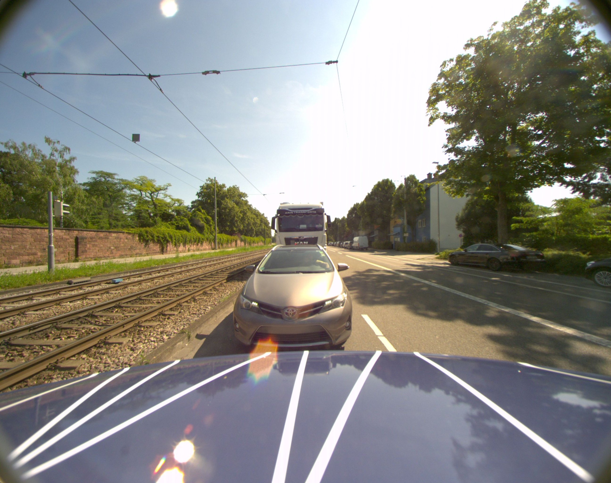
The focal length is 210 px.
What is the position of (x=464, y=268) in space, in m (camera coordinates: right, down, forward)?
(9.77, 1.52, 13.31)

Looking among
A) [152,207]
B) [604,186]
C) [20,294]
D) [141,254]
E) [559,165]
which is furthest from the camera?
[152,207]

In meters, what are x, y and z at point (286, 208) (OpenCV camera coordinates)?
(-0.99, -1.75, 10.49)

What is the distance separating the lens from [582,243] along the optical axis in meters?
12.7

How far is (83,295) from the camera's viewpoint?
7012 mm

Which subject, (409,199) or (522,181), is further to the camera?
(409,199)

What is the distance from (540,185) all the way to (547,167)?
1614 mm

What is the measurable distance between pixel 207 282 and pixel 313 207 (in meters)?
5.89

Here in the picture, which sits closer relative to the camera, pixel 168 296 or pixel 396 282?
pixel 168 296

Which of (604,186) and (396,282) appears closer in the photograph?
(396,282)

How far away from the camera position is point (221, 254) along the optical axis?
878 inches

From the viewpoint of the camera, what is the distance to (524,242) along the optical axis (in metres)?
16.2

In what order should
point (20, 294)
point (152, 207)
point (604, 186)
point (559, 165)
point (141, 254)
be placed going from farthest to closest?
point (152, 207)
point (604, 186)
point (141, 254)
point (559, 165)
point (20, 294)

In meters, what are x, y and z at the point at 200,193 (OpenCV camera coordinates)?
(-27.10, -12.75, 54.81)

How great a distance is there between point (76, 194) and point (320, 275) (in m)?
35.1

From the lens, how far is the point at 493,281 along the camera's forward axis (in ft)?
28.4

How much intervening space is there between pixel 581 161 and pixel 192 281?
20435 millimetres

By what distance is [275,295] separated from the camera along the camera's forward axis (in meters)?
3.11

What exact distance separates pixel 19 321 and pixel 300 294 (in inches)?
250

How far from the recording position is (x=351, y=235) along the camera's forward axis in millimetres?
74953

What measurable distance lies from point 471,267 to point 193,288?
52.1 feet

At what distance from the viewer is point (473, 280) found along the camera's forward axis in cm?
879

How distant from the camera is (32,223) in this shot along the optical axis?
21.7 metres
